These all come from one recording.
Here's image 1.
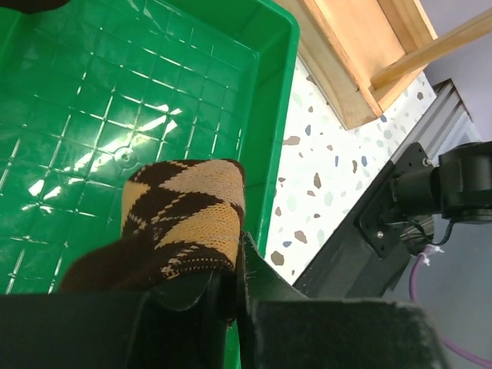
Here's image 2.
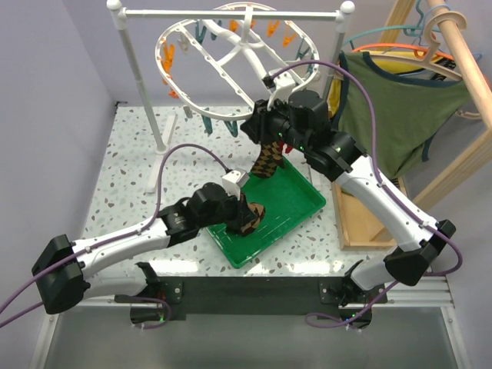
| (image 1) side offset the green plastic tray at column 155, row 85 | left 8.3 cm |
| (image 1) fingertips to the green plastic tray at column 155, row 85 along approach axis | 18.5 cm |
